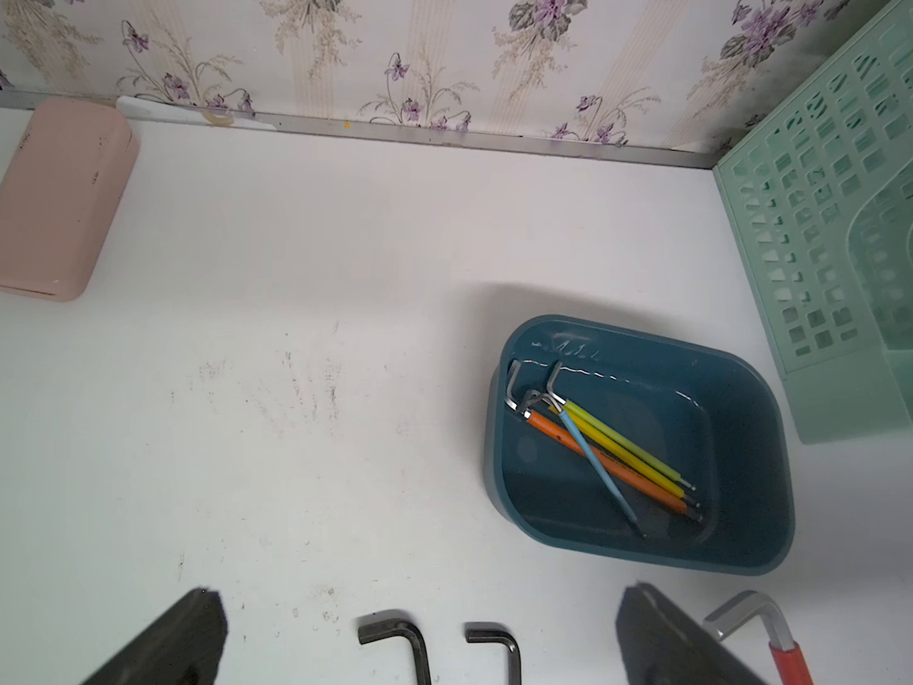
Input: How much further along its pointing direction must the tool tip go to reach the level of the pink case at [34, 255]? Give it in cm. Answer in JSON.
Output: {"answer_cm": 25.9}
Input: Is the pink case left or right of the robot hand? Answer in JSON.
Output: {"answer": "left"}
